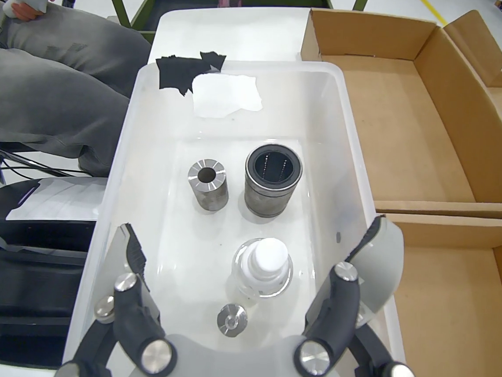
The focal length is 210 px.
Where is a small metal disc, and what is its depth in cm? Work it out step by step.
Position in the image: (232, 320)
Endpoints: (222, 333), (242, 307)
Size in pixels = √((242 - 222)² + (333 - 307)²) = 33 px
True size ≈ 2.5 cm
Distance from the camera = focal length · true size / size in pixels = 210 · 2.5 / 33 = 15.9 cm
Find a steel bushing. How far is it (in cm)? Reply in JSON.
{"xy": [208, 184], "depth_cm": 20.8}
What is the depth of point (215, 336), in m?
0.207
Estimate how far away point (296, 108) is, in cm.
24.6
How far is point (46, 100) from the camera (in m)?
0.378
